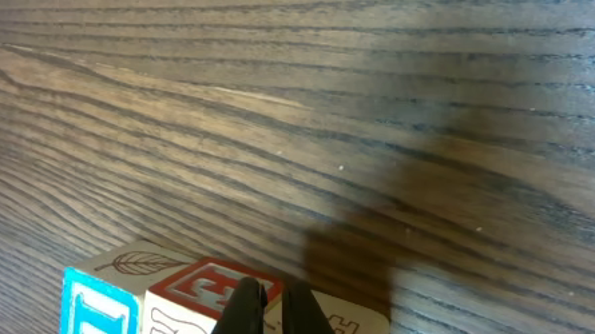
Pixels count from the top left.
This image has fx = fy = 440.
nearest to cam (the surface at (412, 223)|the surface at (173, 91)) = the surface at (412, 223)
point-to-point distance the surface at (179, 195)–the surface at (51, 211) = 7 centimetres
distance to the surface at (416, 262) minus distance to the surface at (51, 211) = -6 centimetres
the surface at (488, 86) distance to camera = 10 centimetres
